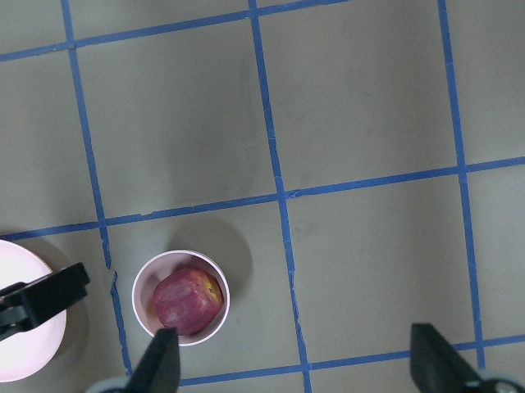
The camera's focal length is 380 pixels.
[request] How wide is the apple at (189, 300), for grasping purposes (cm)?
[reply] 8.3 centimetres
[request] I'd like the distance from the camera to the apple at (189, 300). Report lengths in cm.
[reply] 46.5 centimetres
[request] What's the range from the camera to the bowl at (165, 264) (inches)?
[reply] 19.9 inches
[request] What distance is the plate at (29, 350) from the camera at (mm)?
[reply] 524 millimetres
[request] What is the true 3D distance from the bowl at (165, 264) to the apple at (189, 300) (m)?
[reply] 0.067 metres
